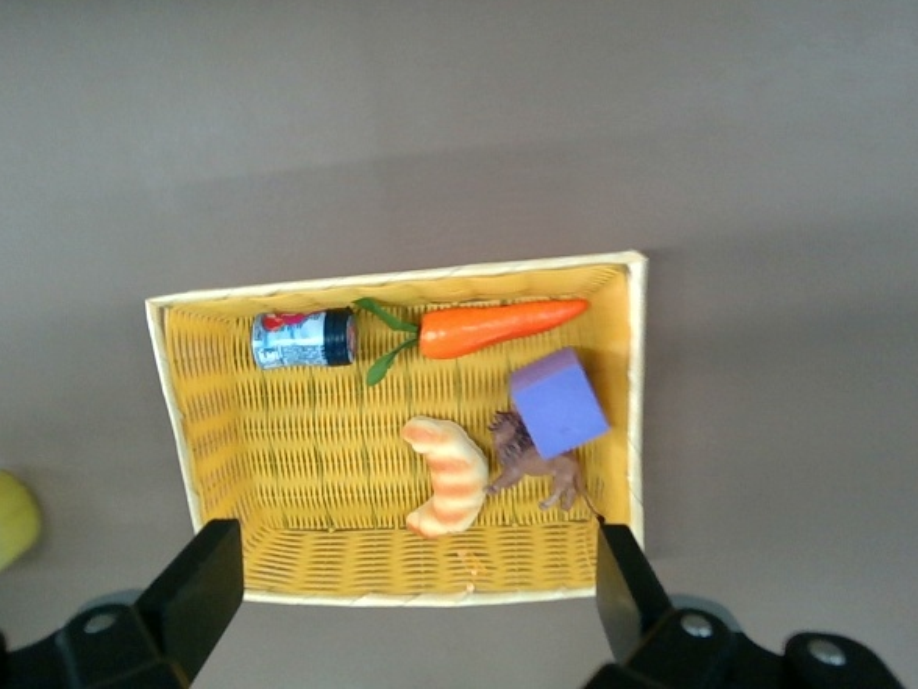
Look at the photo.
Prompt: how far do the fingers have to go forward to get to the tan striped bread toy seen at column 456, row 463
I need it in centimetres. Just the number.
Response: 34.8

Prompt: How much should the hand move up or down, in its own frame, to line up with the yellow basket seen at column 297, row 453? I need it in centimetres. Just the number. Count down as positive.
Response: 11.6

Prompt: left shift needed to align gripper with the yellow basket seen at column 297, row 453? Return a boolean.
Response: True

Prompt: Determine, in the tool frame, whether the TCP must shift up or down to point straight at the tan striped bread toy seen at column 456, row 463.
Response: down

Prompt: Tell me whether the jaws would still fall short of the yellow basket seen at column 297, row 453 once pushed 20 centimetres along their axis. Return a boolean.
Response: True

